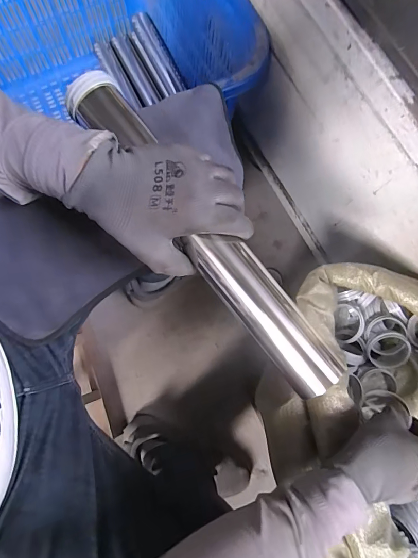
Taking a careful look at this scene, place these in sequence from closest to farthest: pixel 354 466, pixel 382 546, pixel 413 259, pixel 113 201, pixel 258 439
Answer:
pixel 113 201 < pixel 354 466 < pixel 382 546 < pixel 413 259 < pixel 258 439

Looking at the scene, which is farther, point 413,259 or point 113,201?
point 413,259

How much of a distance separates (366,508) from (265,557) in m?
0.114

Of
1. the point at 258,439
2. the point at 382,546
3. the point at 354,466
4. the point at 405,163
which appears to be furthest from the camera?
the point at 258,439

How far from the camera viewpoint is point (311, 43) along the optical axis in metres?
0.496

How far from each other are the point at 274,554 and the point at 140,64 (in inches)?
44.13

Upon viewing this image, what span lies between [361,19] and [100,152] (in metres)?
0.380

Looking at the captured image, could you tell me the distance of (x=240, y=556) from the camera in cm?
29.8

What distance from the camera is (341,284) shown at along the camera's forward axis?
525mm

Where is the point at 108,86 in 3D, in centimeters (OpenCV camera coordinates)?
(-10.0, -19.2, 34.6)

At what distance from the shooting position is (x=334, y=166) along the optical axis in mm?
583

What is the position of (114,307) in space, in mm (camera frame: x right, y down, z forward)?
(-219, 66, 814)

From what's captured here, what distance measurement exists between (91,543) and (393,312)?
0.491 metres

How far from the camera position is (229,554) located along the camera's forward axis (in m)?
0.300

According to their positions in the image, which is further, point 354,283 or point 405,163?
point 354,283

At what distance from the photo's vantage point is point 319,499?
33.6 cm

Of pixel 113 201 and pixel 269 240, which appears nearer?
pixel 113 201

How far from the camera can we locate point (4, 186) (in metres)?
0.307

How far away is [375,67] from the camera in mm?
423

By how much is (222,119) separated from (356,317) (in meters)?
0.358

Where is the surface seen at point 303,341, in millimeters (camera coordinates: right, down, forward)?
(89, 58, 330)

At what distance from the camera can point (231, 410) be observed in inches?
32.35

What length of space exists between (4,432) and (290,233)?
0.713m
